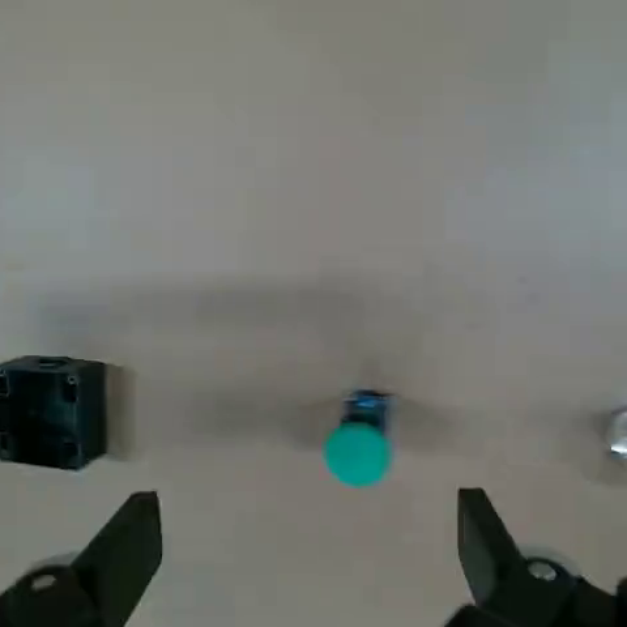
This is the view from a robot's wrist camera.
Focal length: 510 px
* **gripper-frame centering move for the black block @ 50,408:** 20.7 centimeters left, then 3.8 centimeters down
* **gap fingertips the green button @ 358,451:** 14.0 centimeters
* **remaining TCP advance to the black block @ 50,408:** 21.1 centimeters
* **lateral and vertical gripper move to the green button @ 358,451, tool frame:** 1.8 centimeters right, then 3.9 centimeters down
